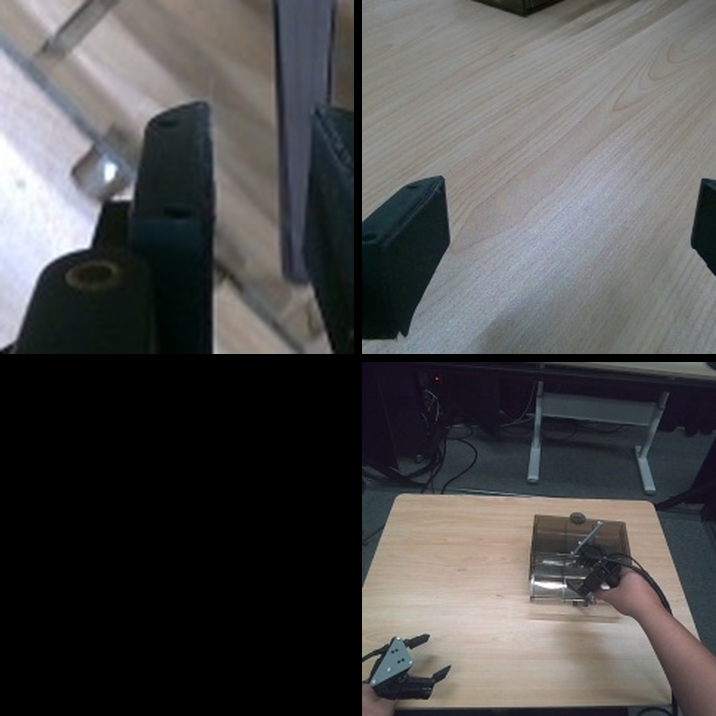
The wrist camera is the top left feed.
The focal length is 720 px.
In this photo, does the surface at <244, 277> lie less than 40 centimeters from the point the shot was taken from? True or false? true
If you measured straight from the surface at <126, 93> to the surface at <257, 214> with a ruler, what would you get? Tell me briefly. Just about 4.4 centimeters.
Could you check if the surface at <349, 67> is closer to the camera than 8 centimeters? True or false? false
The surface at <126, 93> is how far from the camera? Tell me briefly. I'd say 17.6 centimeters.
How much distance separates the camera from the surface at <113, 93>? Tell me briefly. 17.6 centimeters or so.
